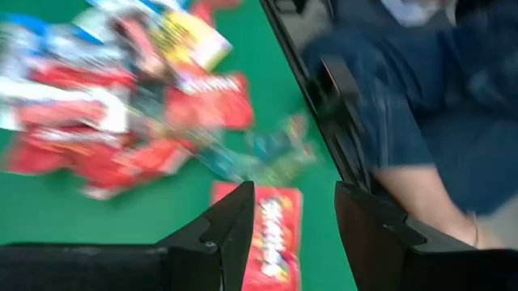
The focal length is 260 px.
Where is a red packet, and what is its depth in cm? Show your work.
Location: (207, 101)
Opposite edges: (167, 101), (249, 101)
Size in pixels = 249 − 167 = 82 px
Real size ≈ 8.1 cm
Depth = focal length × real size / size in pixels = 260 × 8.1 / 82 = 25.7 cm
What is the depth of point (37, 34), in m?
0.26
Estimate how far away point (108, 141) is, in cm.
21.2
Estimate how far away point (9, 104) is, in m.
0.21
